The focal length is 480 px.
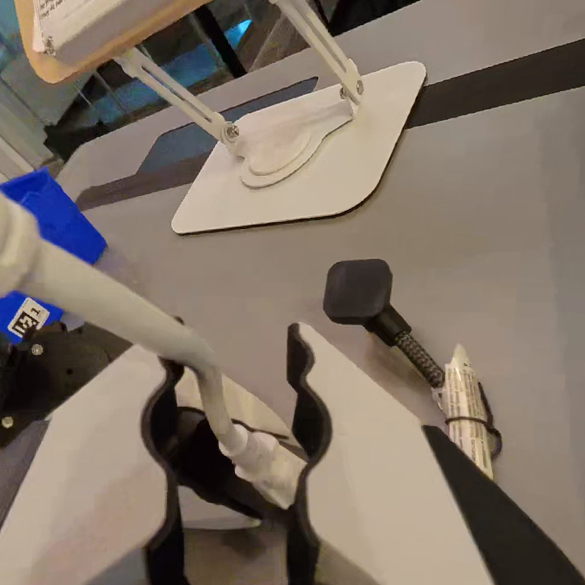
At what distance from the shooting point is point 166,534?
65 mm

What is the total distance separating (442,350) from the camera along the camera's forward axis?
0.859ft

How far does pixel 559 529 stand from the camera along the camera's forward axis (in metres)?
0.186

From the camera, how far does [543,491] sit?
7.76 inches

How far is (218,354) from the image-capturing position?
34.4 cm

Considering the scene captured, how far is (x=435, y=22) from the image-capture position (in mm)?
481

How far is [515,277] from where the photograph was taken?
272 mm

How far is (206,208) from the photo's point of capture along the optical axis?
1.574 feet

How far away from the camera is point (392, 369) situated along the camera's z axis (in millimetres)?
268
